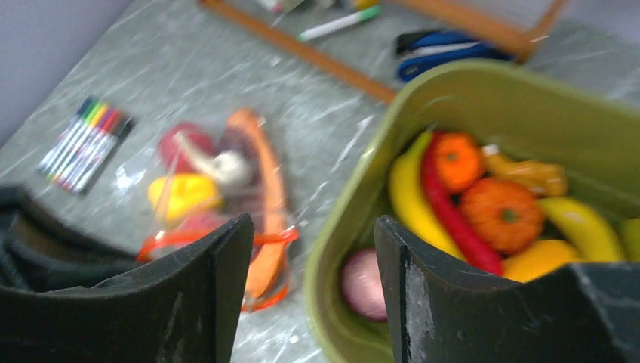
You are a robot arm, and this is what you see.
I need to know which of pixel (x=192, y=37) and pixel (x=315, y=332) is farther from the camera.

pixel (x=192, y=37)

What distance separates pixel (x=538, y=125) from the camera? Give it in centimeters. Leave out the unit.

30.7

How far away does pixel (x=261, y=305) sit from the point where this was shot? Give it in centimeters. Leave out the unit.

39.8

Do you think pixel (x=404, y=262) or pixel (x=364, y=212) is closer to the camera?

pixel (x=404, y=262)

